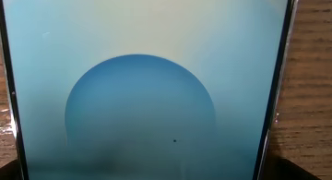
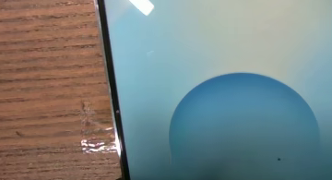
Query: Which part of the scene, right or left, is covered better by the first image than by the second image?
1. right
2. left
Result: 1
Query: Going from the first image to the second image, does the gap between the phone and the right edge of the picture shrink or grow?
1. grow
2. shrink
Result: 2
